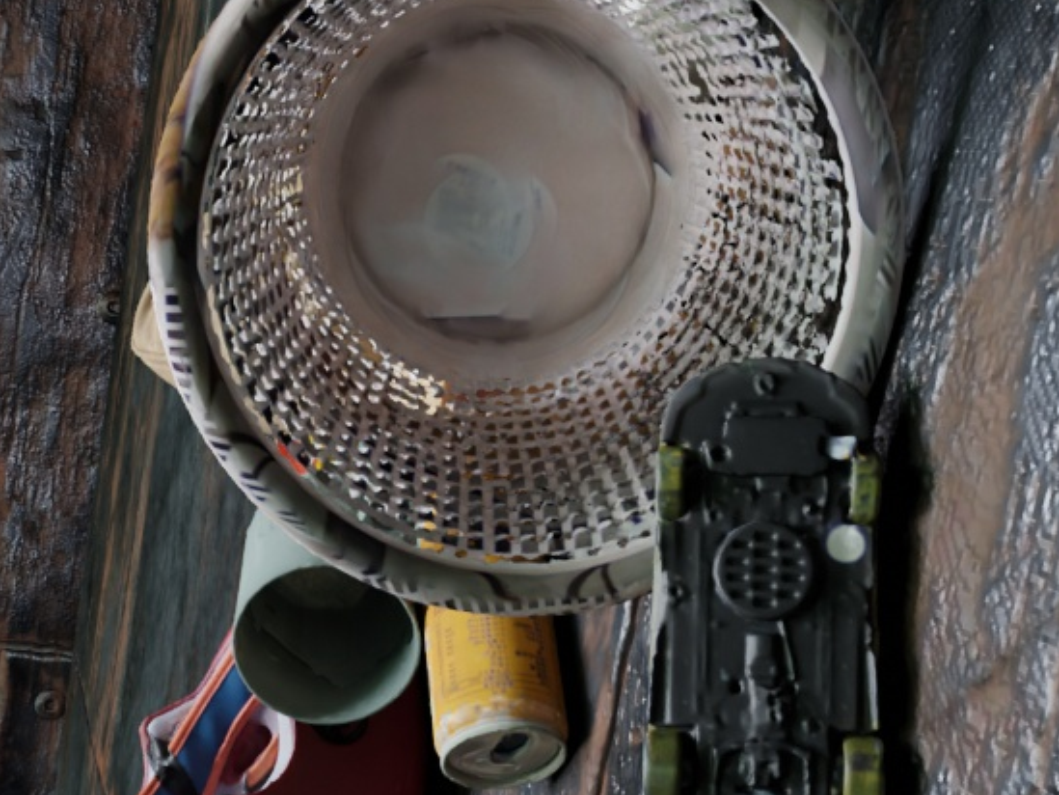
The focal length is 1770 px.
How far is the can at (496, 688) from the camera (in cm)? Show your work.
Edges: (492, 614), (492, 788)
Real size ≈ 7.8 cm
Size in pixels = 788 - 614 = 174 px
Depth = focal length · real size / size in pixels = 1770 · 7.8 / 174 = 79.3 cm
